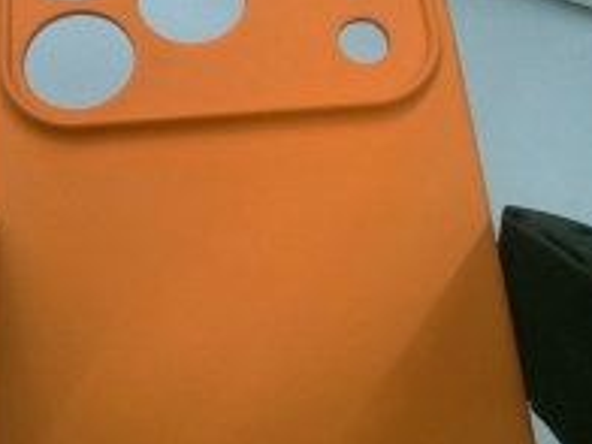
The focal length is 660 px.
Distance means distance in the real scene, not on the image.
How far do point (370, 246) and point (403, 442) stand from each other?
0.02 metres

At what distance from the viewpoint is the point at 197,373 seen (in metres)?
0.08

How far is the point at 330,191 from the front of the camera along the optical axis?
89 millimetres

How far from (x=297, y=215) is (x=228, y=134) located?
0.01 metres

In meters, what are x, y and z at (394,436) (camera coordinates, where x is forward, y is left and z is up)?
(0.082, -0.011, -0.026)

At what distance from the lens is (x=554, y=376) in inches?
3.41

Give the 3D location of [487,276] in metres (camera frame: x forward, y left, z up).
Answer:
(0.091, -0.024, -0.007)

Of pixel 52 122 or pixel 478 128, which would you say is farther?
pixel 478 128

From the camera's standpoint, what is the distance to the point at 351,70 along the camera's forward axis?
93 mm

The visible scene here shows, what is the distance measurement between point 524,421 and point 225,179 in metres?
0.05

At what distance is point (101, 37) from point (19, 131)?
0.632ft

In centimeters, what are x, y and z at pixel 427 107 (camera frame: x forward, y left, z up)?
(9.4, -1.7, 1.6)

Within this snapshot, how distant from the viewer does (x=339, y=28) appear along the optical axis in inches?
3.72

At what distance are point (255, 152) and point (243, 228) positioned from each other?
1.0 centimetres

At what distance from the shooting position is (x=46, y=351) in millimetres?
78

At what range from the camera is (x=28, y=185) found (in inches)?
3.25

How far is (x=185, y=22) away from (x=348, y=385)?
8.55 inches

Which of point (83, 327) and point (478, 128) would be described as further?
point (478, 128)

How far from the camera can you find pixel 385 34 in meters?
0.10

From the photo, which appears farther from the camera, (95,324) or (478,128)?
(478,128)

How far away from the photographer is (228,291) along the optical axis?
0.08 meters
